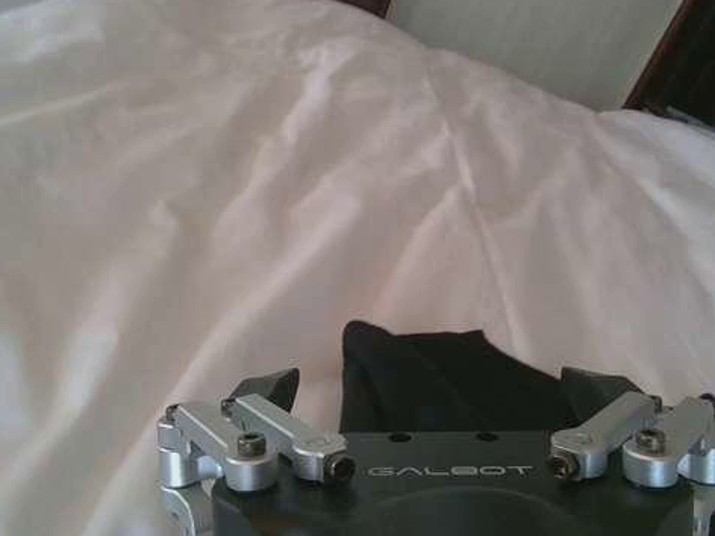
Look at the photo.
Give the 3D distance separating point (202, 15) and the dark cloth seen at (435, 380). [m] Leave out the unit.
0.724

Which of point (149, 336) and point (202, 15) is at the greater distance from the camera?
point (202, 15)

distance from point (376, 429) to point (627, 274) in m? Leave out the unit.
0.394

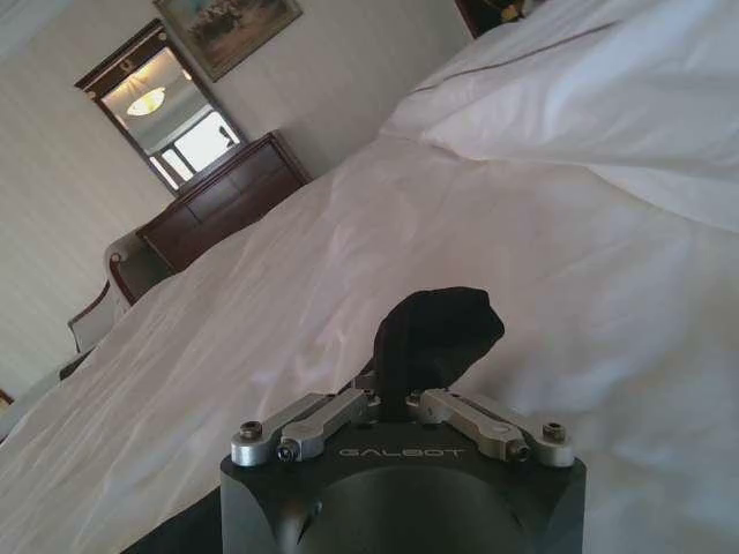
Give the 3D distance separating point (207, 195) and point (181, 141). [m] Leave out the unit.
0.624

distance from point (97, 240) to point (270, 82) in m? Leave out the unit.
1.836

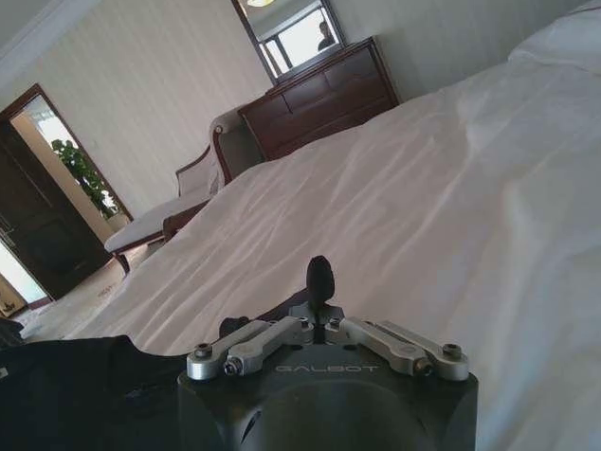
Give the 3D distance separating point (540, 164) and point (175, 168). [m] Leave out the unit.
3.876

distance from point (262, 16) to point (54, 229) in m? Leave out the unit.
3.475

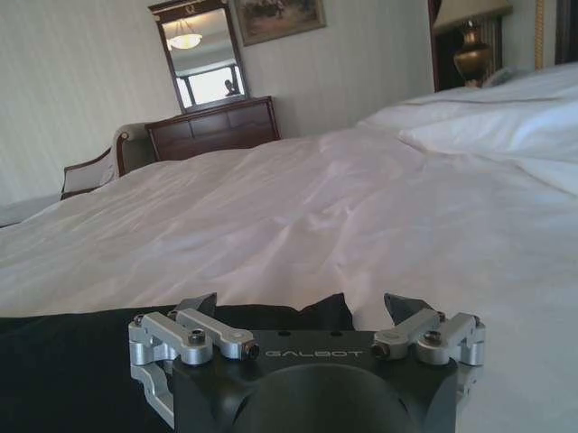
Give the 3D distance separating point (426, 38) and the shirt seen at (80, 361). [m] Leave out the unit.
3.835

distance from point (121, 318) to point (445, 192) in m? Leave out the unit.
0.411

